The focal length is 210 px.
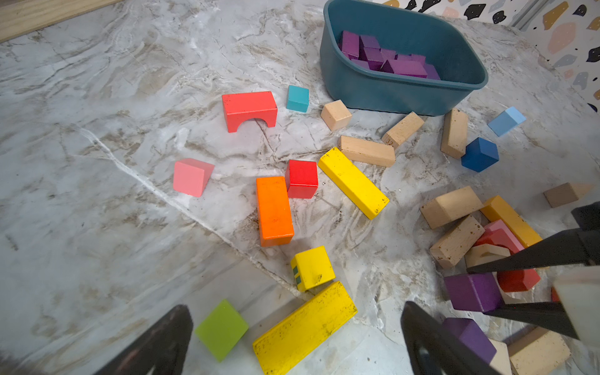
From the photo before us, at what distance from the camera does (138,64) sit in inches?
10.31

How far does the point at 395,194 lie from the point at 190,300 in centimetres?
24.5

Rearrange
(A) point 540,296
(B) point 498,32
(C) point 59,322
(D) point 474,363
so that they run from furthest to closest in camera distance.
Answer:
(B) point 498,32 > (A) point 540,296 > (C) point 59,322 > (D) point 474,363

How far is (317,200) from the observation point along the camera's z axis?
23.8 centimetres

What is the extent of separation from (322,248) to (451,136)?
27.1cm

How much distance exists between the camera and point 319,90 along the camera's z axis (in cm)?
31.3

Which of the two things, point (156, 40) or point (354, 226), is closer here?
point (354, 226)

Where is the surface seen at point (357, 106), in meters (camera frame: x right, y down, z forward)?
(0.088, -0.118, 0.307)

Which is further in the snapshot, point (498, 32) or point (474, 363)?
point (498, 32)

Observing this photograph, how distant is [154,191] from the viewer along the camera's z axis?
0.671ft

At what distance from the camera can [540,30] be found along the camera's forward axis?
0.57 metres

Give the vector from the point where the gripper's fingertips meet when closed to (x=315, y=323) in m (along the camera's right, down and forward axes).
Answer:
(0.015, 0.050, 0.079)

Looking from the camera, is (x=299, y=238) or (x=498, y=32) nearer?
(x=299, y=238)

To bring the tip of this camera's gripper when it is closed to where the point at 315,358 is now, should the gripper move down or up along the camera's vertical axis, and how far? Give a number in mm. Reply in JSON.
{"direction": "down", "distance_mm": 80}

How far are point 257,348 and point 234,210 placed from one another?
0.11m

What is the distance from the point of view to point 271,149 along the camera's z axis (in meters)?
0.25

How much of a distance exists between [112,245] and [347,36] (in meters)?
0.39

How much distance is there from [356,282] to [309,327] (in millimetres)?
65

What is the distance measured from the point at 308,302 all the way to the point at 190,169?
0.530ft

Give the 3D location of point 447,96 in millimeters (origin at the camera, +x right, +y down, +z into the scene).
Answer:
(220, -133, 308)

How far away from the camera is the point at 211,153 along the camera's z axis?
23.4cm

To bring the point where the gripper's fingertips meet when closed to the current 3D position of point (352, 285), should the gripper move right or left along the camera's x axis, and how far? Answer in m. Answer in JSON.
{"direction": "right", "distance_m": 0.055}

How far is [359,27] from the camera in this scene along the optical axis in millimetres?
353

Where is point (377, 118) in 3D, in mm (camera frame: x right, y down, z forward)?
(120, -105, 316)

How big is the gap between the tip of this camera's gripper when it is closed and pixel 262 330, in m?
0.10

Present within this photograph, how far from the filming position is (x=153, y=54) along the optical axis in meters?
0.27

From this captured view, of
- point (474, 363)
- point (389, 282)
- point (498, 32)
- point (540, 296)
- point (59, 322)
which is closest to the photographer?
point (474, 363)
